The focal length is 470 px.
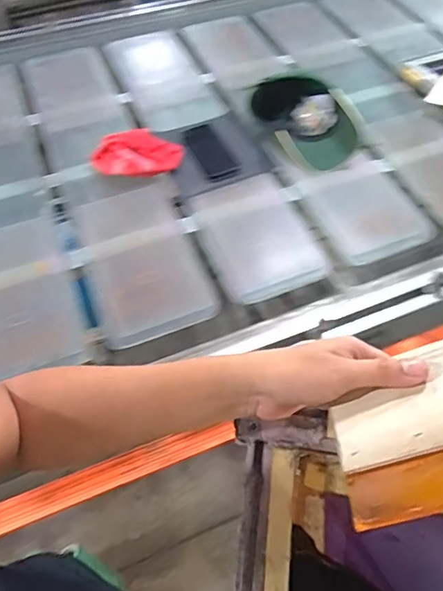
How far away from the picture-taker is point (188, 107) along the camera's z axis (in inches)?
43.02

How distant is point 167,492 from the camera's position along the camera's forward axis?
4.512 feet

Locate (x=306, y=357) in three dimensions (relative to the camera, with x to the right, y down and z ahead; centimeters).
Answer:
(6.6, 4.6, 38.5)

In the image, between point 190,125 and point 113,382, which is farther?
point 190,125

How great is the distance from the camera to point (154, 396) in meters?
0.406

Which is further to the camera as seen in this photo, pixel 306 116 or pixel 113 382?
pixel 306 116

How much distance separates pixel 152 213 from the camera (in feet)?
2.954

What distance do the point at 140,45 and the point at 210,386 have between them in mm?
1147

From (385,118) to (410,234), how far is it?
1.097 ft

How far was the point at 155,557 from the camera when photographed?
131.5cm

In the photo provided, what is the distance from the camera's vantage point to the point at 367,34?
4.205 feet

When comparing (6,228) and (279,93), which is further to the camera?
(279,93)

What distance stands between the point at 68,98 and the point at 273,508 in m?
1.028

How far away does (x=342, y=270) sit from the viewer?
91.5 cm

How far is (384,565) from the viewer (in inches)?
15.64

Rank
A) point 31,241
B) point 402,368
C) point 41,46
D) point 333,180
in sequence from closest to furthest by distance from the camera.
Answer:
point 402,368, point 31,241, point 333,180, point 41,46

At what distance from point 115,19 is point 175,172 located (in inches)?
25.20

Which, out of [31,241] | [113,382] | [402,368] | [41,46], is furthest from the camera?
[41,46]

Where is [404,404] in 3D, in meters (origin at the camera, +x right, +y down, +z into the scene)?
(0.128, 0.074, 0.353)

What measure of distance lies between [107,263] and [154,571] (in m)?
0.878

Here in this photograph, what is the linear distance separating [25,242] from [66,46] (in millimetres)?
673

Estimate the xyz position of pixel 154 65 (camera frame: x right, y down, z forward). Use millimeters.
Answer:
(-178, -604, 1165)

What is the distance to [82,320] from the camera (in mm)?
790
